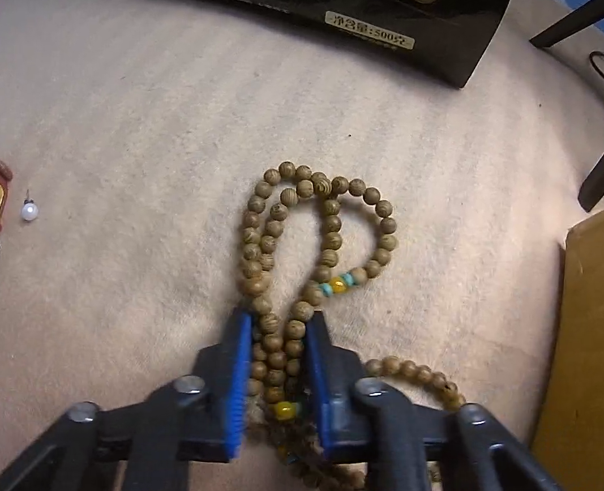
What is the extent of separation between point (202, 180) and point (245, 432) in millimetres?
83

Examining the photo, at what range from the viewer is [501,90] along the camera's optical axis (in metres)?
0.137

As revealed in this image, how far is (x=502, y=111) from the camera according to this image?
0.133 meters

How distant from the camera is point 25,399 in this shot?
8.7 cm

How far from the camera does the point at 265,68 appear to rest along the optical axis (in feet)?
0.431

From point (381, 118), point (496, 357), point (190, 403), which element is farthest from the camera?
point (381, 118)

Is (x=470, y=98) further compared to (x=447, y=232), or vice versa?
(x=470, y=98)

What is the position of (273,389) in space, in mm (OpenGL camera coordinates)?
(-8, -41, -94)

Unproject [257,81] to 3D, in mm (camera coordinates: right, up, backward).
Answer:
(-17, 66, -129)

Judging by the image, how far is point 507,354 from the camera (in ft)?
0.329

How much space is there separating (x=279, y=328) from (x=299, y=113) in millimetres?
78

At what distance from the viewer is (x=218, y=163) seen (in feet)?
0.384

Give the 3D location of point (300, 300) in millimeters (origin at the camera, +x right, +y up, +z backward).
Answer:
(0, -16, -101)

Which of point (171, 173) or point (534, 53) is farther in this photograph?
point (534, 53)

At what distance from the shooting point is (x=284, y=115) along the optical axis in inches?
4.89

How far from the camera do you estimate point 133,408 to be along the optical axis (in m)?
0.069

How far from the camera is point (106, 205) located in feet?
0.363

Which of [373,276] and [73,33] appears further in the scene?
[73,33]

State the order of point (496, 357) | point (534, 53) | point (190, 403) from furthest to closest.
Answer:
point (534, 53) > point (496, 357) > point (190, 403)

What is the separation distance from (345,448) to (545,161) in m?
0.143

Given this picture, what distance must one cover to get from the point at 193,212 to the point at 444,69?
4.96 inches

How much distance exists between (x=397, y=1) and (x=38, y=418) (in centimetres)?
22.6

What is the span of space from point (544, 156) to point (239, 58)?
5.67 inches
